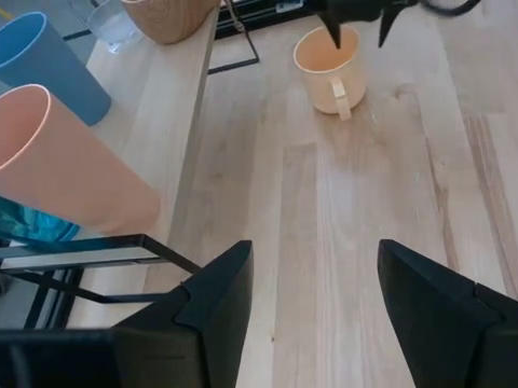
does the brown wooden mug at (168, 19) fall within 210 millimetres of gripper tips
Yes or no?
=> No
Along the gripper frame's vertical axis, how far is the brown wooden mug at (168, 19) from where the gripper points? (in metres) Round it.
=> It's 0.11 metres up.
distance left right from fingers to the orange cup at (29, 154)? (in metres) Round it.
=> Should be 0.16 metres to the left.
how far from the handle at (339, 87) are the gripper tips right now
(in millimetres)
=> Approximately 348 millimetres.
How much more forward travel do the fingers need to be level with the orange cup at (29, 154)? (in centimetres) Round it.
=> Estimated 10 centimetres.
